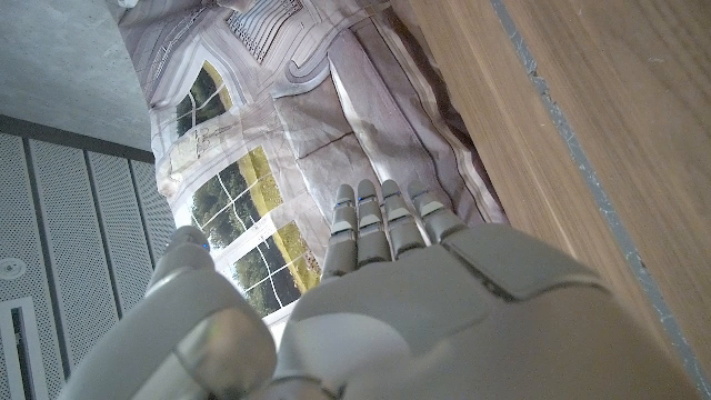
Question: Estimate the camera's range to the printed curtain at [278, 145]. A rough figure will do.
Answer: roughly 597 mm

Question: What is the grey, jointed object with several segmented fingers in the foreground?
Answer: It is a robotic hand.

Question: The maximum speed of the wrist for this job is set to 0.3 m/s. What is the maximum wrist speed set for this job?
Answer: The maximum wrist speed is set to 0.3 m/s.

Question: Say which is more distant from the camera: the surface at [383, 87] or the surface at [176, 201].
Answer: the surface at [176, 201]

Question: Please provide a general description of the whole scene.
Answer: A grey robotic hand with segmented fingers extends into the view from the bottom of the photo. Beyond it hangs a wrinkled sheet printed with an architectural scene, beside a brown wood-grained surface. Perforated grey panels and a plain grey surface are visible on the left.

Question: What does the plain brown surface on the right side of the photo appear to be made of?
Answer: Wood, or a wood-look material.

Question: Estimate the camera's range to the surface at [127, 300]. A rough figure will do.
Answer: roughly 1152 mm

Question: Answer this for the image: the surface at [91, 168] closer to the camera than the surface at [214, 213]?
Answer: nope

